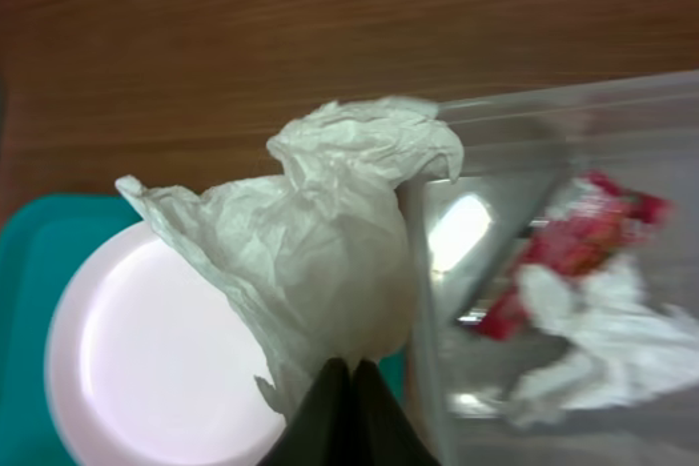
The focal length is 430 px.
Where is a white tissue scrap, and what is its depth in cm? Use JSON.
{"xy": [643, 354], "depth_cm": 23.7}
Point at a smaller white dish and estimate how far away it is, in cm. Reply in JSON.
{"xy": [156, 361], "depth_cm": 29.5}
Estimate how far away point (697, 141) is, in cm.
27.3
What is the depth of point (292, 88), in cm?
32.6
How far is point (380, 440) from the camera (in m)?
0.060
